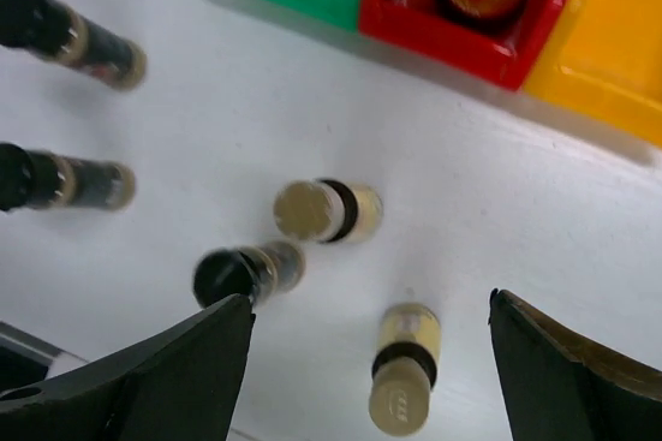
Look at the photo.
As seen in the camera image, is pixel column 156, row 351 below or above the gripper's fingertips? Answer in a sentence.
In the camera image, pixel column 156, row 351 is below the gripper's fingertips.
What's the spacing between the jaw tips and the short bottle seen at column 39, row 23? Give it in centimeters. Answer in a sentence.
Right now, the short bottle seen at column 39, row 23 is 27.7 cm from the gripper tips.
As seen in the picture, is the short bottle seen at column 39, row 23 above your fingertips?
Yes.
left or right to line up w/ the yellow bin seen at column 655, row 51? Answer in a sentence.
The lateral correction needed for the yellow bin seen at column 655, row 51 is to the right.
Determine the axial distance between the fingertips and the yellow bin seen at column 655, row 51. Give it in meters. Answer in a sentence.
Depth-wise, along the approach, the yellow bin seen at column 655, row 51 lies in front of the fingers by 0.237 m.
